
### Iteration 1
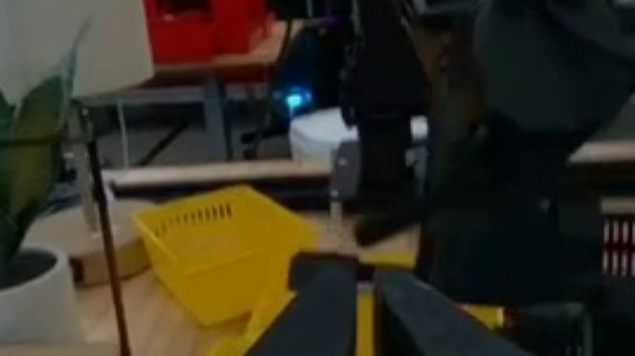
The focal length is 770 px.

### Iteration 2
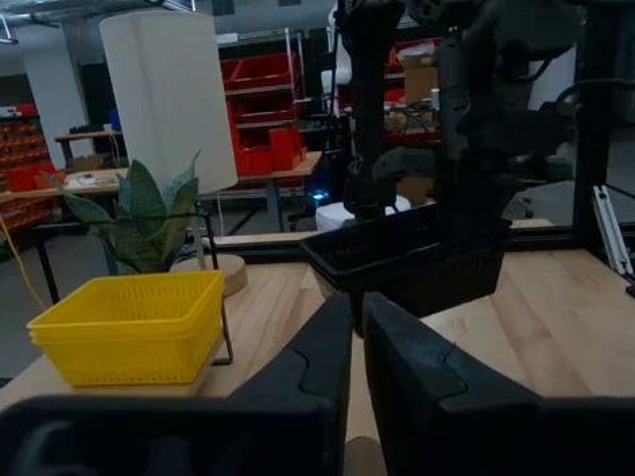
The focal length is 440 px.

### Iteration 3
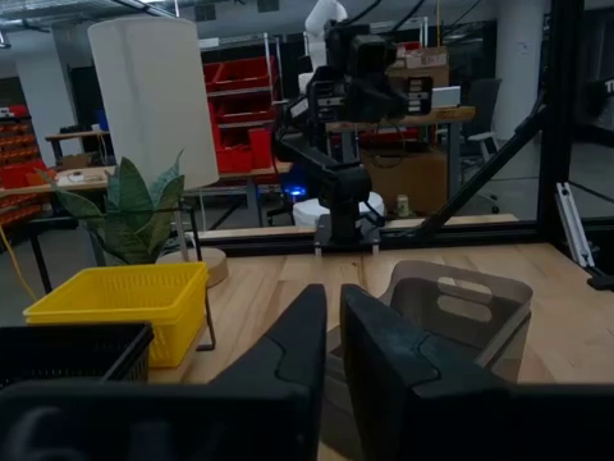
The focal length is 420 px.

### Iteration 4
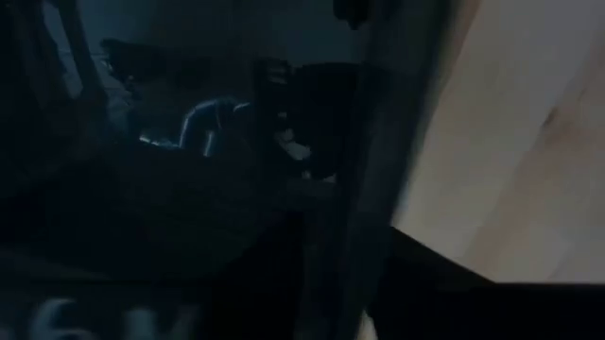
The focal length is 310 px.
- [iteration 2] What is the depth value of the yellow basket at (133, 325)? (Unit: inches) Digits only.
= 15.0
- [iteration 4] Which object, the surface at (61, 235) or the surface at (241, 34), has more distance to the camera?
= surface at (61, 235)
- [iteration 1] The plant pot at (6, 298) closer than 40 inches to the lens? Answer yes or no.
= Yes.
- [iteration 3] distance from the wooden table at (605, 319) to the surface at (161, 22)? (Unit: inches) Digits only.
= 28.3
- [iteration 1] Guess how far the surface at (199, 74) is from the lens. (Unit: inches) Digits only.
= 87.5
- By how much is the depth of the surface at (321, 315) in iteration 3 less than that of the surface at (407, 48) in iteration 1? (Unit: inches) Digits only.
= 24.8
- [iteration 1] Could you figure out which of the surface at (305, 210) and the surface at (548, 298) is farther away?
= surface at (305, 210)
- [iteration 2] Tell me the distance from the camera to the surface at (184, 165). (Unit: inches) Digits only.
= 25.0
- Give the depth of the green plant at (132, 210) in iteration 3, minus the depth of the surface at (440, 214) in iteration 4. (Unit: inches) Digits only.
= 11.9
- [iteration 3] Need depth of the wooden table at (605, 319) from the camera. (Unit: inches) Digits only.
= 20.5
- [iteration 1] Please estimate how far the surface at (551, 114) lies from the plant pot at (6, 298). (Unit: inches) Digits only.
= 15.0
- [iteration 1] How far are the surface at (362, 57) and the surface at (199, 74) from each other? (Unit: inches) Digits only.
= 61.8
